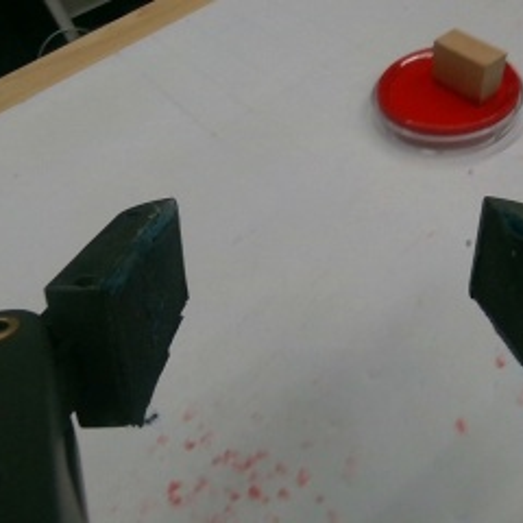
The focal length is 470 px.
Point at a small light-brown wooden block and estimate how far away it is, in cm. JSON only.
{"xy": [469, 59], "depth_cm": 23.2}
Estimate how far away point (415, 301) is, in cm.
20.0
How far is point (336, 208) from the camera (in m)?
0.238
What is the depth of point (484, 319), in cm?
19.0
